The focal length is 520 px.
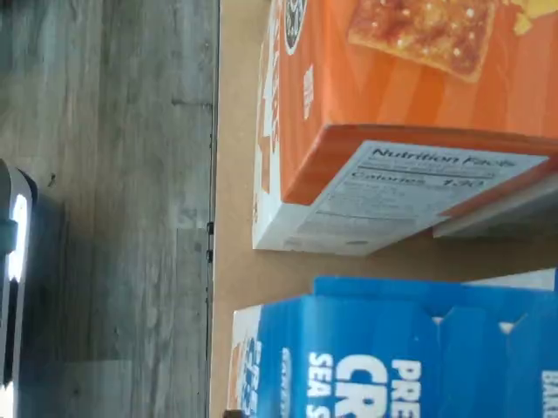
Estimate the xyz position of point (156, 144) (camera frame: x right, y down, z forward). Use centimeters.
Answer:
(-26.4, -15.1, 106.7)

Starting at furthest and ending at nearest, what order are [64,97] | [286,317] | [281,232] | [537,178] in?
[64,97]
[281,232]
[537,178]
[286,317]

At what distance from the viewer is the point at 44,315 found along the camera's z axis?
971mm

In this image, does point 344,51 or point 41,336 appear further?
point 41,336

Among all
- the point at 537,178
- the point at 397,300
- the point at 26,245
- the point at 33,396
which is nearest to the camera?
the point at 397,300

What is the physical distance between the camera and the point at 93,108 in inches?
41.81

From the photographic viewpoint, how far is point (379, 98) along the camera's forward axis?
0.403 feet

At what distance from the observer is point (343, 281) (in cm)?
11.6

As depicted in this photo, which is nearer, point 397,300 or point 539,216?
point 397,300

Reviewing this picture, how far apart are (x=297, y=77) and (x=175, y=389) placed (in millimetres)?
916

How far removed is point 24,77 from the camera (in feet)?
3.457

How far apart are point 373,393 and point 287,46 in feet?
0.419

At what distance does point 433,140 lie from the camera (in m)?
0.129

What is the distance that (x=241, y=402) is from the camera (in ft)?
0.712

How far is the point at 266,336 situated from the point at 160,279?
0.886 m

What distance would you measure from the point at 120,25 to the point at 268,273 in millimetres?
956

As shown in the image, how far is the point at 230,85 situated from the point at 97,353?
775mm

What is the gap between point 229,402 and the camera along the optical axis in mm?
281

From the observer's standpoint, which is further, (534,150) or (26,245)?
(26,245)

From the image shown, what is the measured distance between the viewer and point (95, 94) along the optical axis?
106.8 centimetres

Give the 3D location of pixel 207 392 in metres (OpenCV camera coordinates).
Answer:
(-0.148, 0.324, 0.985)

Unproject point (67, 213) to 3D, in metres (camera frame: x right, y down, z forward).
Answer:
(-0.420, -0.009, 1.014)

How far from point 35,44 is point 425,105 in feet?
3.738
